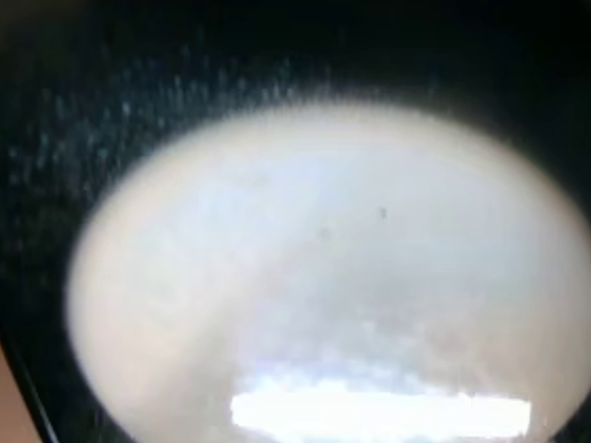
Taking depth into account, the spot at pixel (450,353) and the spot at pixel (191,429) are 2.9 cm apart.
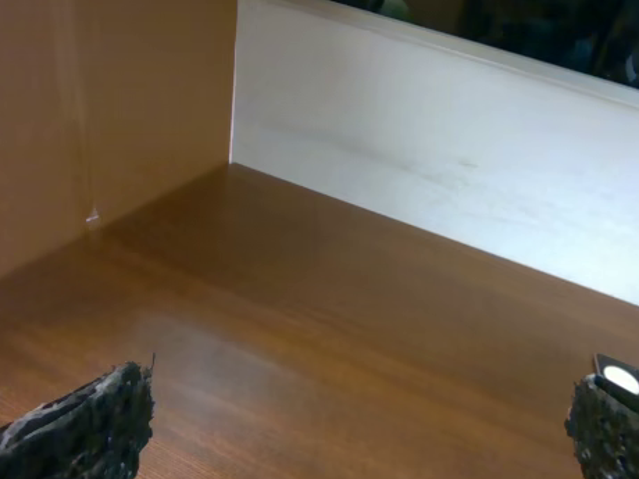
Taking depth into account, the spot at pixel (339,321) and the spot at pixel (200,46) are 57.0 cm apart.
